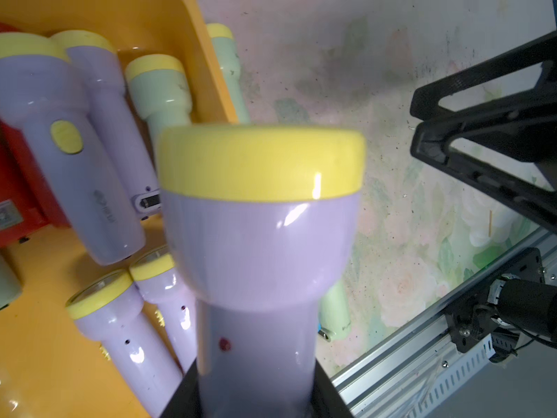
[request] Is the camera closer to the spot at (423, 77) than to the spot at (18, 377)? Answer in JSON.
[reply] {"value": false}
[request] Estimate the distance that separates the spot at (423, 77) and the spot at (18, 377). Use centimetres. Answer in JSON.
[reply] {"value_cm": 50.7}
[request] Judging from the image, how far is the spot at (102, 246) from the spot at (381, 361) in centimetres? Answer in JSON.
[reply] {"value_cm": 34.1}
